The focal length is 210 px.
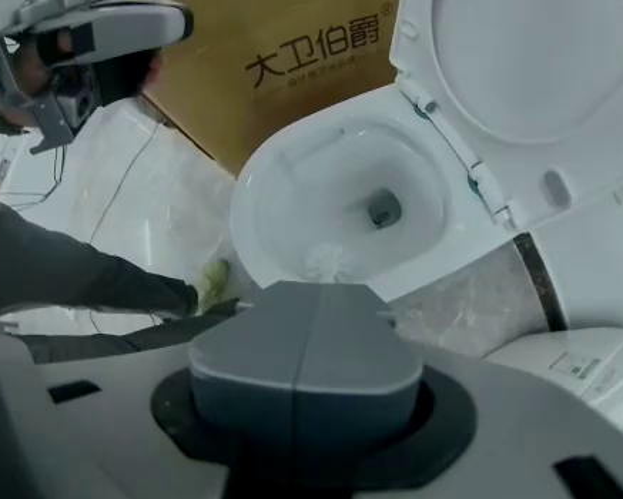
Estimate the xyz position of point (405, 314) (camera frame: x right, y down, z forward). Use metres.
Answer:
(0.286, 0.204, 0.623)

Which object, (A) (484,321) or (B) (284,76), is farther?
(A) (484,321)

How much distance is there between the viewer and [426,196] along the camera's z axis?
37.2 centimetres

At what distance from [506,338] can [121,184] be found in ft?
6.49

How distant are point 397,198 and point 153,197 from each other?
113.9cm

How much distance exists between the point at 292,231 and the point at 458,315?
57.2 centimetres

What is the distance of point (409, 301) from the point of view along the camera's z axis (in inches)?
24.63

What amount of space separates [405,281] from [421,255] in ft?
0.14

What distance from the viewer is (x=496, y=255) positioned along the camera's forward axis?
0.58 meters

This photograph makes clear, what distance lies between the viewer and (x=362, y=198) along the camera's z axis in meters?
0.52

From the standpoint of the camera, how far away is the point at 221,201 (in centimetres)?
86.1

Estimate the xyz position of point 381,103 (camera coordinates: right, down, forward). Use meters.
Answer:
(0.130, -0.271, 0.337)

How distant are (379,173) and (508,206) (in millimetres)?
286

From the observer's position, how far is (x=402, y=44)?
9.41 inches

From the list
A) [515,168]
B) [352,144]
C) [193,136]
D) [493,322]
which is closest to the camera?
[515,168]

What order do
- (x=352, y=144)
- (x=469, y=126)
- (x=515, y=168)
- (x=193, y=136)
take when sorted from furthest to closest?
(x=193, y=136) > (x=352, y=144) > (x=469, y=126) > (x=515, y=168)

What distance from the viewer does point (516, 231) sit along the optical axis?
9.55 inches

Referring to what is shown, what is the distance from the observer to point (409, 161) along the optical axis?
379 mm

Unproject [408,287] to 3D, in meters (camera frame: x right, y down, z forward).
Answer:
(0.133, 0.054, 0.282)

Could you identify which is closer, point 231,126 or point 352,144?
point 352,144

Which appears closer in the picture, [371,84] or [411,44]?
[411,44]

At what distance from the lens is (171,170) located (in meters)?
0.96

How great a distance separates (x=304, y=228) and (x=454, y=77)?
37.4 cm
